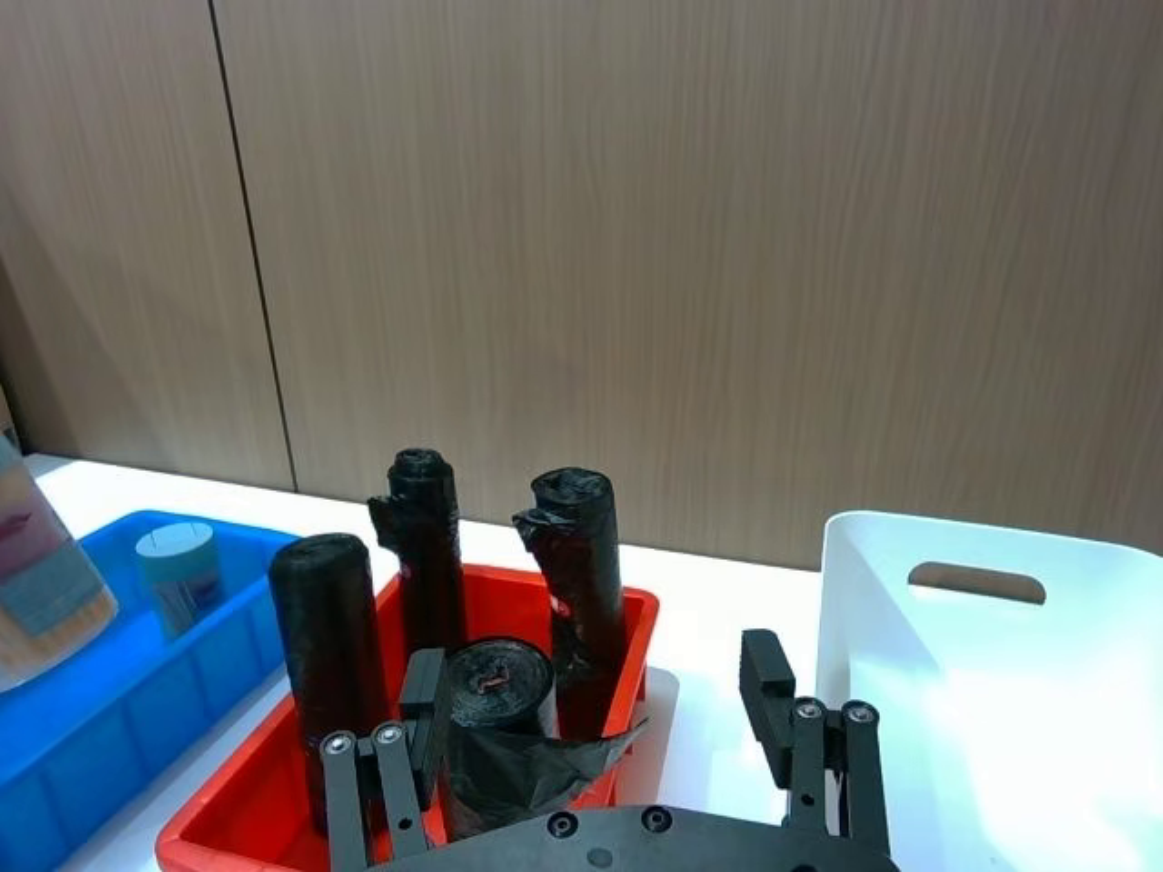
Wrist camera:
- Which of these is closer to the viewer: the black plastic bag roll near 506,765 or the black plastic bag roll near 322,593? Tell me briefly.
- The black plastic bag roll near 506,765 is nearer the lens.
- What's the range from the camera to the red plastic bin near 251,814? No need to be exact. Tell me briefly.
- About 336 millimetres from the camera.
